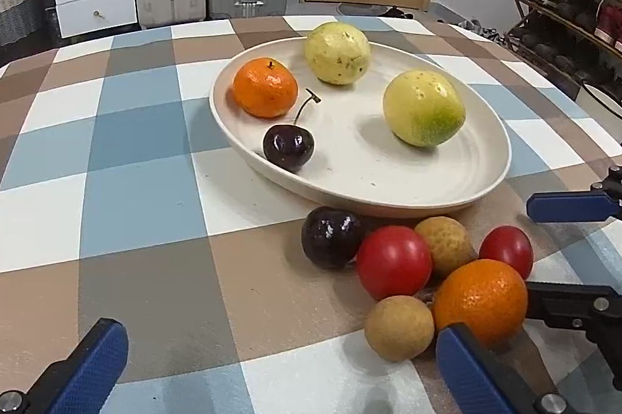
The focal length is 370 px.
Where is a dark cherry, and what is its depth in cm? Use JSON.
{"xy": [333, 235], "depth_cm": 17.7}
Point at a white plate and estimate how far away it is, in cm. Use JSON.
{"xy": [360, 167], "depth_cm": 24.2}
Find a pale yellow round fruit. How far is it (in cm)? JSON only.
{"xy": [400, 328], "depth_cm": 14.2}
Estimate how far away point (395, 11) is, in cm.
188.0
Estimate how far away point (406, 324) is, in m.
0.142
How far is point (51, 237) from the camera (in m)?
0.188
